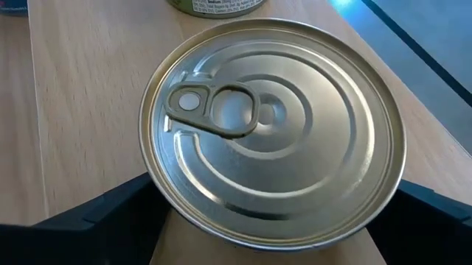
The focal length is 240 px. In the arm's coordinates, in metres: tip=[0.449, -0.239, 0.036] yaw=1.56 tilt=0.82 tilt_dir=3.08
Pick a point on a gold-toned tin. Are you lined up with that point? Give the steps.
Gold-toned tin: pixel (272, 132)
Where the gripper would land if lowered vertically: (261, 174)
Offset right in the image: about -0.001 m
Offset up in the image: about 0.003 m
Image right, in the arm's axes = (cos(yaw), sin(yaw)) = (cos(1.56), sin(1.56)) = (0.011, 1.000)
Image up, in the arm's axes = (-sin(yaw), cos(yaw)) = (-1.000, 0.011)
Move = offset right * image right + offset up * image up = -0.001 * (0.011, 1.000) + 0.003 * (-1.000, 0.011) = (-0.003, -0.001) m
Target = tip + move = (0.449, -0.239) + (-0.003, -0.001) = (0.446, -0.240) m
Length of the move = sqrt((-0.003)^2 + (-0.001)^2) = 0.003 m
Lined up (within 0.02 m)? 0.003 < 0.02, so yes
